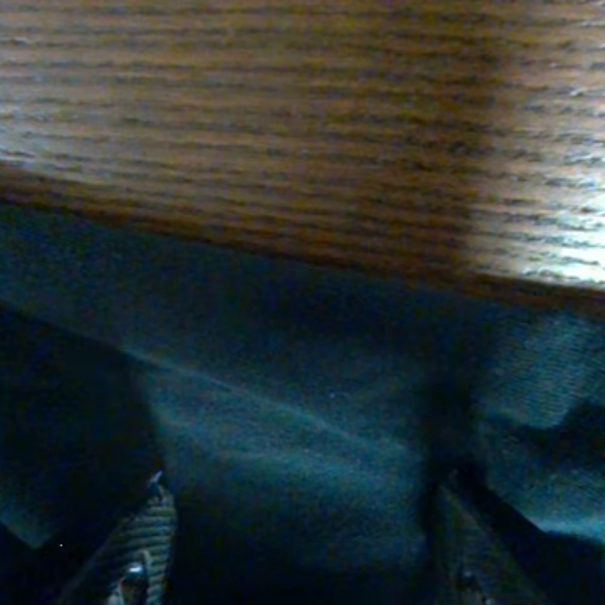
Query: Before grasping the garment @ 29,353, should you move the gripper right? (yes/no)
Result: No.
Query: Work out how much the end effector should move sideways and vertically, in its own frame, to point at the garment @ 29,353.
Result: The gripper should go 4.9 cm to the left and 2.2 cm up.
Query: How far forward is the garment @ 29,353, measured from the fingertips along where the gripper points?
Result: Still 1.2 cm.
